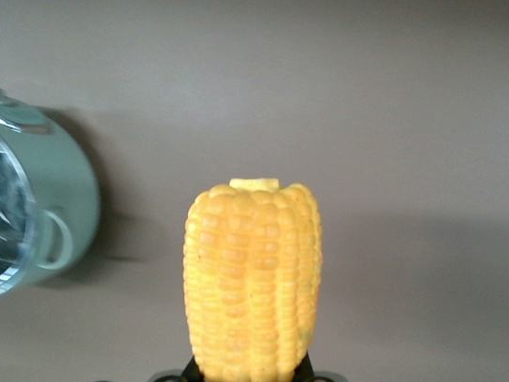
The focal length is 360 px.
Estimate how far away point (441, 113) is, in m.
0.446
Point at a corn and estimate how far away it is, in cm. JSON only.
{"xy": [254, 232], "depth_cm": 11.3}
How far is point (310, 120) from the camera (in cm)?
47.0
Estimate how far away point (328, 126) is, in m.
0.468
